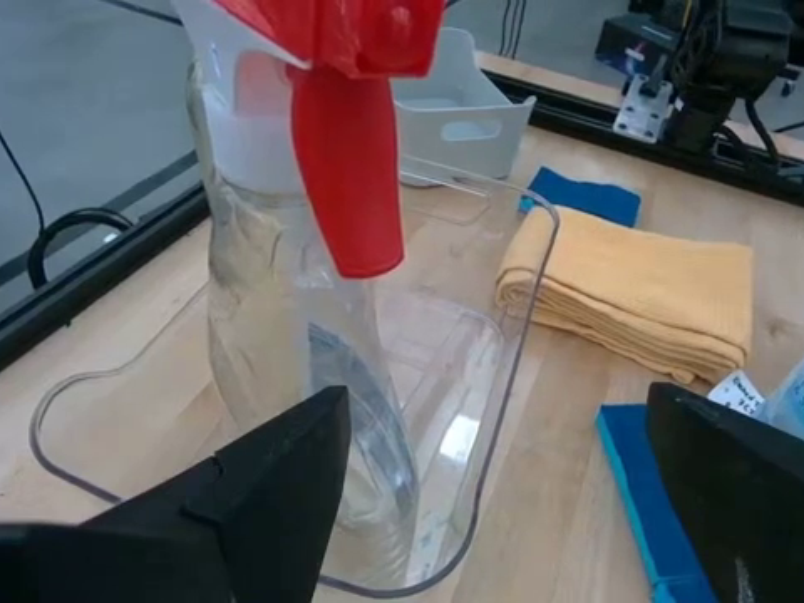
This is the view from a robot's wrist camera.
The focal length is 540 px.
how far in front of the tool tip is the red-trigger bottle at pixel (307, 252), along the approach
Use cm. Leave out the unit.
3.4
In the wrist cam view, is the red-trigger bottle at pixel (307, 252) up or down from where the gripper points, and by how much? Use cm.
up 2.2
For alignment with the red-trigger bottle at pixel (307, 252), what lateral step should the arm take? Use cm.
left 4.4
